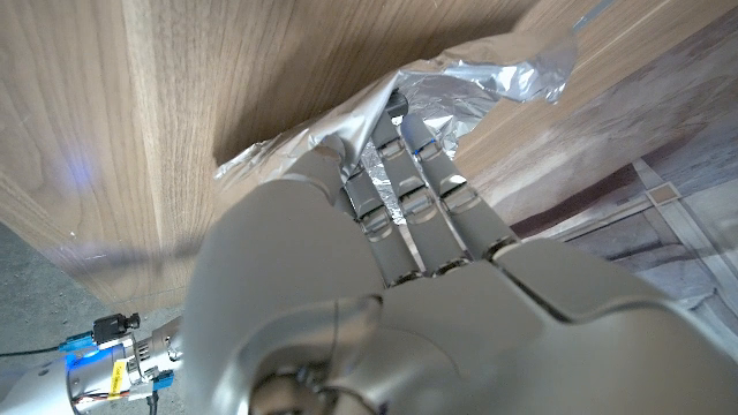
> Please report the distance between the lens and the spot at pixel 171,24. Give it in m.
About 0.14 meters from the camera.
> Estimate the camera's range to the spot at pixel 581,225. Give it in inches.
18 inches or so.
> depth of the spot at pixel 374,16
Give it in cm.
18 centimeters, roughly.
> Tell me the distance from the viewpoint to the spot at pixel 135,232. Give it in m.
About 0.33 meters.
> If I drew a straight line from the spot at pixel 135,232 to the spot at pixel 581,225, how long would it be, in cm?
Roughly 70 centimeters in a straight line.
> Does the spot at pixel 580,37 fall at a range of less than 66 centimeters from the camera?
yes
